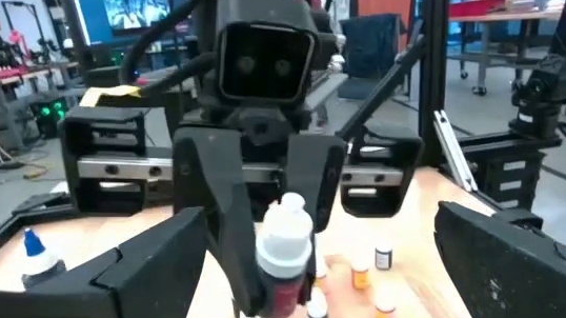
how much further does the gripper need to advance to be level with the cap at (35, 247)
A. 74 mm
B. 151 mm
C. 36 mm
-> B.
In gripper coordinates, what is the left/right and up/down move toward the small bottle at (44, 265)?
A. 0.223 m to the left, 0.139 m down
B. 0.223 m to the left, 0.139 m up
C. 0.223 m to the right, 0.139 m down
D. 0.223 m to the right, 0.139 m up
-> A.
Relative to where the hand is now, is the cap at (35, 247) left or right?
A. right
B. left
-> B.
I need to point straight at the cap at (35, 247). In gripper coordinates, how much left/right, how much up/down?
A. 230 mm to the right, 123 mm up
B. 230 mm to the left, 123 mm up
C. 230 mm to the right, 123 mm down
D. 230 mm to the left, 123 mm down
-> D.
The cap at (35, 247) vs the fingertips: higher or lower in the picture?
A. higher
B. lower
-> B.
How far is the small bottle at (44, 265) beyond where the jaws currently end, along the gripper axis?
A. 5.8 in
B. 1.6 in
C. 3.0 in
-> A.
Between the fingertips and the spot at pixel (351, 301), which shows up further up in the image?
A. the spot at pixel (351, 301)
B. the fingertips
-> B.
